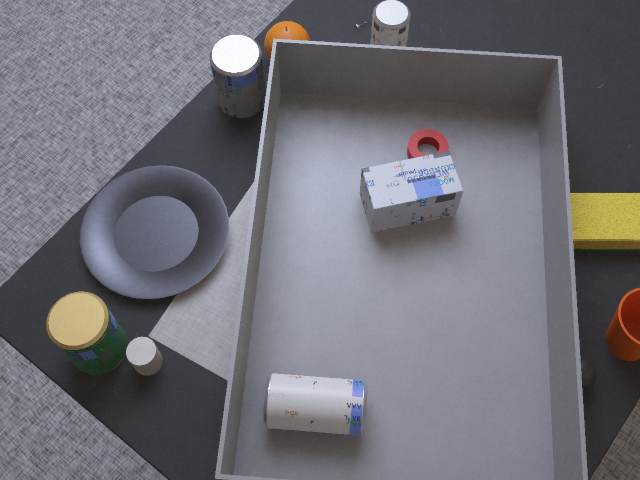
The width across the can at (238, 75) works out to 71 millimetres.
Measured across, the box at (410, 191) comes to 89 millimetres.
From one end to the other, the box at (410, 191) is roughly 134 millimetres.
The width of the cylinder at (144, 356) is 35 millimetres.
